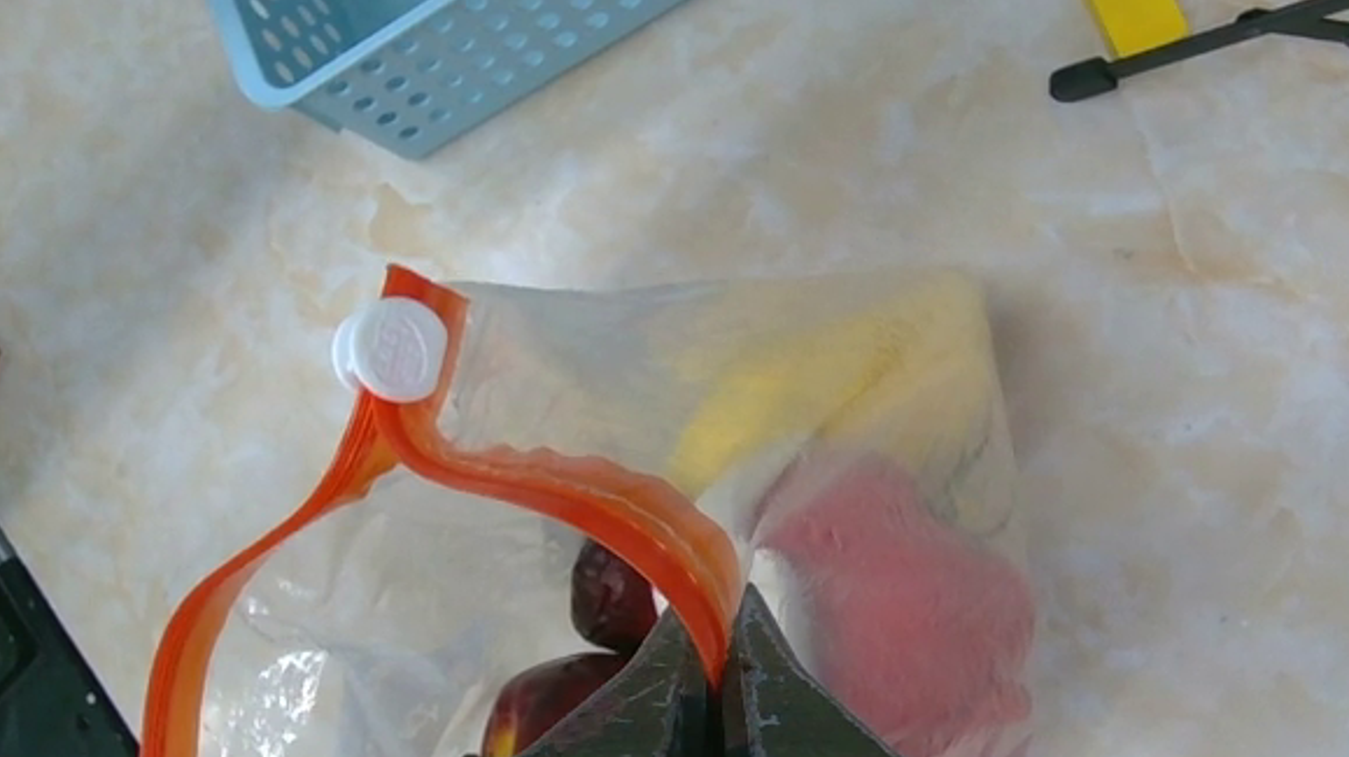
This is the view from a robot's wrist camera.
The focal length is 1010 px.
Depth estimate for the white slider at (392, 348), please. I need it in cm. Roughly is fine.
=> 14cm
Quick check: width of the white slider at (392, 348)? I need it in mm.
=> 15mm
